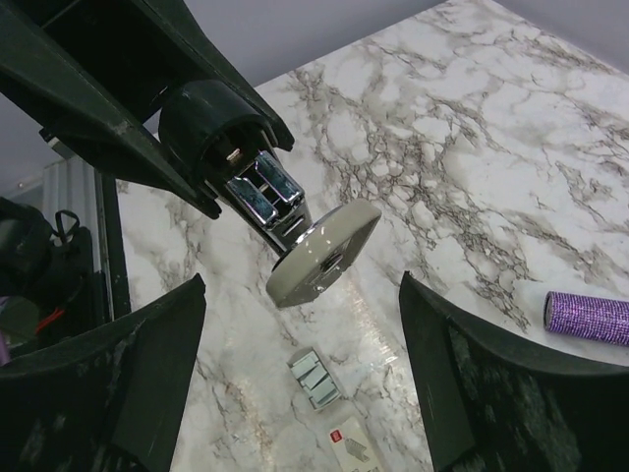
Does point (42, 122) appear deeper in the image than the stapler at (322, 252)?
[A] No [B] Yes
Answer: [B] Yes
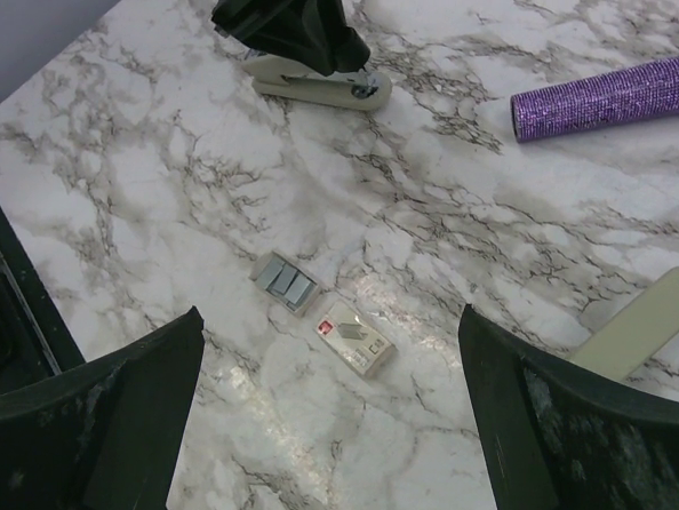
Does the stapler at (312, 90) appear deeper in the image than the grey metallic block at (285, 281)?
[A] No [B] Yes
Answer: [B] Yes
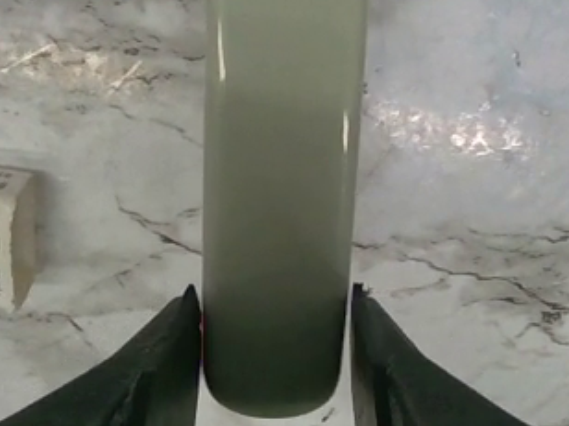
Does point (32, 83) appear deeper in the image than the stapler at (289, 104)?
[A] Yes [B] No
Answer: [A] Yes
